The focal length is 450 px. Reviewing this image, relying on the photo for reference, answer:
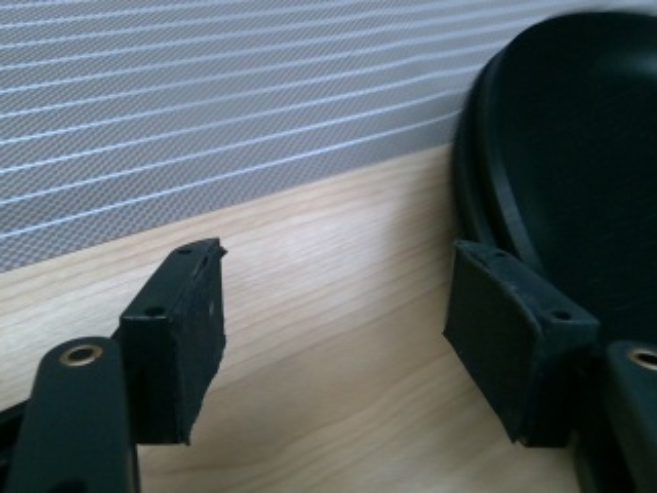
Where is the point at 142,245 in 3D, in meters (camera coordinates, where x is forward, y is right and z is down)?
(0.138, -0.059, 0.000)

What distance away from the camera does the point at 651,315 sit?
0.15 meters

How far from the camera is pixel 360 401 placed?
13.0 centimetres

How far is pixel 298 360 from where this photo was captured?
132mm

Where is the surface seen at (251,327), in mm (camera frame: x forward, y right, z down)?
(134, -24, 25)

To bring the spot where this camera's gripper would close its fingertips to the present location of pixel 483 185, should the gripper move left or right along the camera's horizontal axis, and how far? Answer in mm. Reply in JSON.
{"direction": "right", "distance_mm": 43}

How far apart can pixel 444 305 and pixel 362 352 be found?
3.6cm

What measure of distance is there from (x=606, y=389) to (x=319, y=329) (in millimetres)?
86

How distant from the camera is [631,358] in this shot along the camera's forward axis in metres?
0.06

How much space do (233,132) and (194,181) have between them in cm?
2.9

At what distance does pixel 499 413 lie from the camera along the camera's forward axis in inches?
3.09

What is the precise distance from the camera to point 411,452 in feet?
0.42

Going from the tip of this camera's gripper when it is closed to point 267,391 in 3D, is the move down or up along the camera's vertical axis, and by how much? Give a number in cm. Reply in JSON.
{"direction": "down", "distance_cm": 3.3}

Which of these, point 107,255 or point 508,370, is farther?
point 107,255

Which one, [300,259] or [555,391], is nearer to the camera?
[555,391]

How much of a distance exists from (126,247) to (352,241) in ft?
0.25

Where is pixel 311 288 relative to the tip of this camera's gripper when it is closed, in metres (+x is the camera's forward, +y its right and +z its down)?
(0.031, -0.007, 0.006)

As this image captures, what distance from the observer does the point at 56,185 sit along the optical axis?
14.1cm

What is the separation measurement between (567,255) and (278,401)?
4.10 inches

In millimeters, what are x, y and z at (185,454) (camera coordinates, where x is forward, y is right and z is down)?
(112, -37, 54)

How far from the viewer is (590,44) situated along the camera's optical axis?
0.19 meters

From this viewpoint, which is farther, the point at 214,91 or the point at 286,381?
the point at 214,91

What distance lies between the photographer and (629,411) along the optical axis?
0.06 m

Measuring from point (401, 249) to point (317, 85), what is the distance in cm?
8.6

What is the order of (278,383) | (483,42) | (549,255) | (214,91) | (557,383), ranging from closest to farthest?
(557,383) < (278,383) < (549,255) < (214,91) < (483,42)

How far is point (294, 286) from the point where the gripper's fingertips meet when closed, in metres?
0.03

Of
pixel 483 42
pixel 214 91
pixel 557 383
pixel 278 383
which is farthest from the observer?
pixel 483 42
